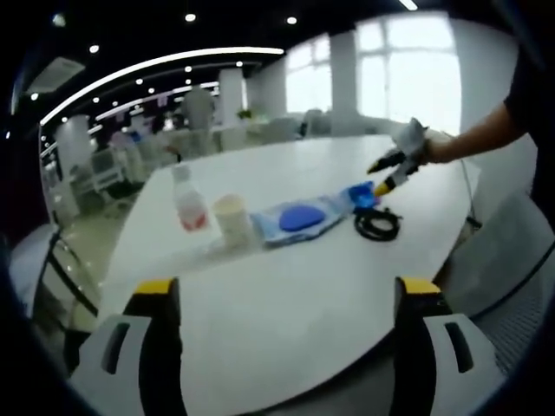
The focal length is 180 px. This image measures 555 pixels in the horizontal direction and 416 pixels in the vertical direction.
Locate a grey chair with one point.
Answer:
[512,260]

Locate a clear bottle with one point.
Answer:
(189, 201)

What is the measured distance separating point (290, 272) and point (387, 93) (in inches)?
113.56

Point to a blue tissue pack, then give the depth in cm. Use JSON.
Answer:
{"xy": [360, 195], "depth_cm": 48.3}

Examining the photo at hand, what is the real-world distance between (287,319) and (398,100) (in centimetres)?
285.1

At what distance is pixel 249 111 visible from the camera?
331.5 centimetres

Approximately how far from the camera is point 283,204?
0.462 m

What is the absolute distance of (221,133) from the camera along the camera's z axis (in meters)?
2.877

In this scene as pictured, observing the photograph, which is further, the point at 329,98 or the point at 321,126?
the point at 329,98

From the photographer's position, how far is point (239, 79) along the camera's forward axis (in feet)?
15.611

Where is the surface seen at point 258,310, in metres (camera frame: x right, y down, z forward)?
(-0.036, 0.151, 0.227)

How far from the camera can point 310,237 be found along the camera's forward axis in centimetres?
36.4

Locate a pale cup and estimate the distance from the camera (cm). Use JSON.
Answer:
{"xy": [232, 217], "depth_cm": 31.2}

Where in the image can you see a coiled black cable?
(378, 224)

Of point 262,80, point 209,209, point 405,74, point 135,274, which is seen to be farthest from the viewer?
point 262,80

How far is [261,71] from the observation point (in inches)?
190.41

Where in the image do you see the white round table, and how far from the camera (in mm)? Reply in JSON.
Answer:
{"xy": [286, 321], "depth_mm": 212}

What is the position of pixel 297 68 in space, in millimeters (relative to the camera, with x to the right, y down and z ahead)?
(314, -3217, 3511)

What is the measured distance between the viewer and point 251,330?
0.651 ft

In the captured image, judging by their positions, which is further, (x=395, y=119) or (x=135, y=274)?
(x=395, y=119)

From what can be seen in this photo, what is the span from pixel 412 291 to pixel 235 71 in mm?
6444

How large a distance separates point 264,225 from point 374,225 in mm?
236

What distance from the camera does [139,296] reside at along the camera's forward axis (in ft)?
0.202
